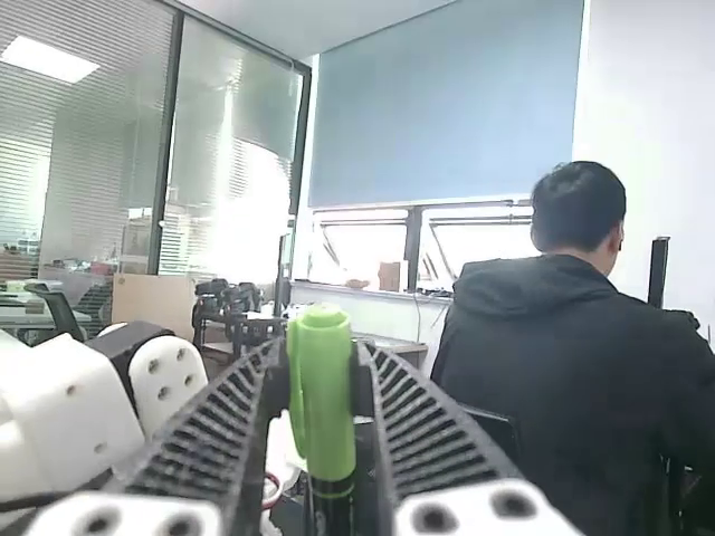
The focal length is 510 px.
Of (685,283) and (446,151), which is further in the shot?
(446,151)

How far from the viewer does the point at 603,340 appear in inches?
27.93

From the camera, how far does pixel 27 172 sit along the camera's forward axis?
236.0 cm

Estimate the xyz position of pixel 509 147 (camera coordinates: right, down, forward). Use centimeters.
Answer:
(75.8, -54.0, 242.6)

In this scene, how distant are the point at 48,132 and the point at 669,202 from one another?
2.717m

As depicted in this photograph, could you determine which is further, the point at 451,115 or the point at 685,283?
the point at 451,115

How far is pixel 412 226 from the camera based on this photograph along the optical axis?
9.496 feet

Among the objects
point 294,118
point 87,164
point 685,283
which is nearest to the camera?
point 685,283

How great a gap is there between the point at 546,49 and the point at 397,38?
0.945m

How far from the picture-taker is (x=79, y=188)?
8.240ft

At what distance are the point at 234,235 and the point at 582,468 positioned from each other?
2.636 metres

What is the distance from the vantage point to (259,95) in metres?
3.205

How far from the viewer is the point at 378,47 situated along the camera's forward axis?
120.47 inches

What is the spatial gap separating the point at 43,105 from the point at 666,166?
8.934ft

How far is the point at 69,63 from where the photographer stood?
2.488 meters

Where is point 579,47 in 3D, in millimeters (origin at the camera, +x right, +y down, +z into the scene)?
(1002, -939, 2238)

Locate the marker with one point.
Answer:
(324,402)

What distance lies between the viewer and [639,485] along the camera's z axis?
66.4 cm
